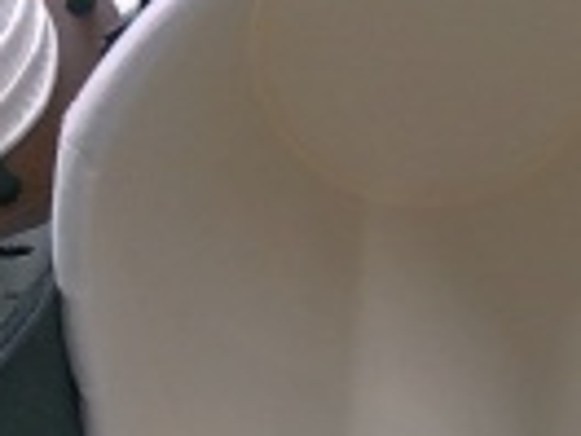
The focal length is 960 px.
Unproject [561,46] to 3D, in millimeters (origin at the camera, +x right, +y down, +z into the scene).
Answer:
(33, -21, 117)

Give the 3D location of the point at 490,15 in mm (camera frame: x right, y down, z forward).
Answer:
(25, -25, 119)

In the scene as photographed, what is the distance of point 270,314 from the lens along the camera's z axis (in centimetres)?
11.9

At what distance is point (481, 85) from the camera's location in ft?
0.420

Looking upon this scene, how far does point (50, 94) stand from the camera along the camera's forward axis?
26.0cm

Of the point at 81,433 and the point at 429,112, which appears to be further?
the point at 429,112

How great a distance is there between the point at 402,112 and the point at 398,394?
4.1cm

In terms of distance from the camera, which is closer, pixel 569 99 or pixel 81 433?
pixel 81 433

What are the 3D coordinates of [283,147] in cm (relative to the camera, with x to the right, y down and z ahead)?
(-0.1, -1.0, 13.9)

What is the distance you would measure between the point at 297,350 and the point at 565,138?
0.149ft

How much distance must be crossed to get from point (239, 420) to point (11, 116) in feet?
0.535

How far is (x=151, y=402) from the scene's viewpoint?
0.095m

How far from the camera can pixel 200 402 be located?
101 mm

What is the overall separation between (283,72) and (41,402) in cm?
6.6

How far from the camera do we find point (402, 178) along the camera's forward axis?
14.4cm

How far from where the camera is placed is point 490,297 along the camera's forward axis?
126 millimetres

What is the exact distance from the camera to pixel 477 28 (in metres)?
0.121

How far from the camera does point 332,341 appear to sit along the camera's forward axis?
122 millimetres

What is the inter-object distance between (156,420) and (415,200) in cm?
6.4

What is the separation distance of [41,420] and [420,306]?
0.061 metres
